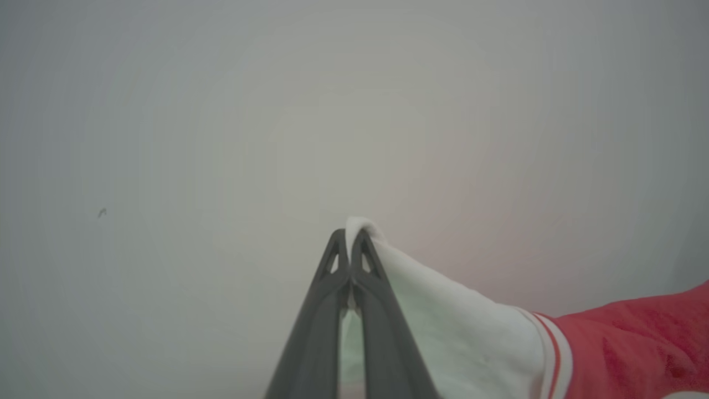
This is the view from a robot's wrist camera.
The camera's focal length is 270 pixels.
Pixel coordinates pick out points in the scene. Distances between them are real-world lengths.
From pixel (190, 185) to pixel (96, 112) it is 121mm.
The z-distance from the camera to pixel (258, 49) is 295mm.
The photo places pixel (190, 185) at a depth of 293mm.
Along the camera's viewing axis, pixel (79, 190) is 273mm out.
